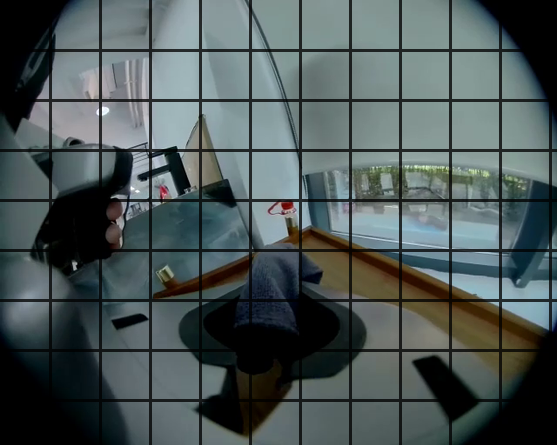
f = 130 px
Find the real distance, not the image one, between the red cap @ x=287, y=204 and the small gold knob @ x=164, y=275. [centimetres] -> 29.5
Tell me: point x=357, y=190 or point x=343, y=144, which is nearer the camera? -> point x=343, y=144
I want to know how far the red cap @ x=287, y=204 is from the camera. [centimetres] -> 33.7
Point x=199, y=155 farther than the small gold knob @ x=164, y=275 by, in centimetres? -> 22.0
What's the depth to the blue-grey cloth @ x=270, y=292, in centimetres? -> 7.5
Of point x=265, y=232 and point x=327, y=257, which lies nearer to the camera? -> point x=327, y=257
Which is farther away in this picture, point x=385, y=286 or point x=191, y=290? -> point x=191, y=290
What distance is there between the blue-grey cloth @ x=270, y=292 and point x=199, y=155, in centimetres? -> 46.3
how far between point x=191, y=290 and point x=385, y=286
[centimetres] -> 25.5
